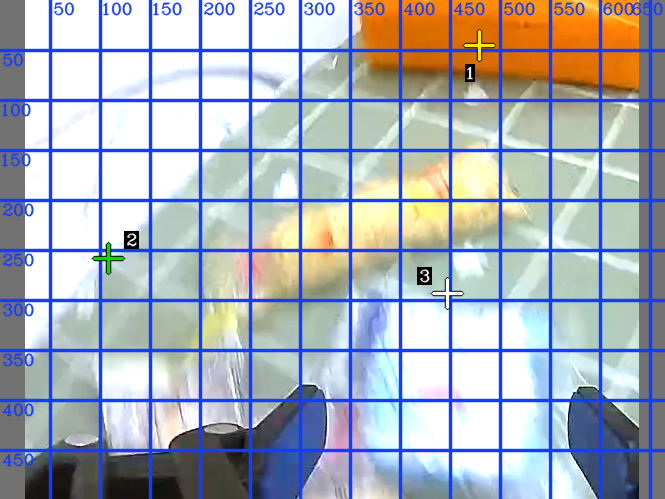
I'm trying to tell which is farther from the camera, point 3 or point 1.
point 1

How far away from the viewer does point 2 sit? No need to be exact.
30 cm

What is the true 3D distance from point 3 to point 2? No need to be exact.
17 cm

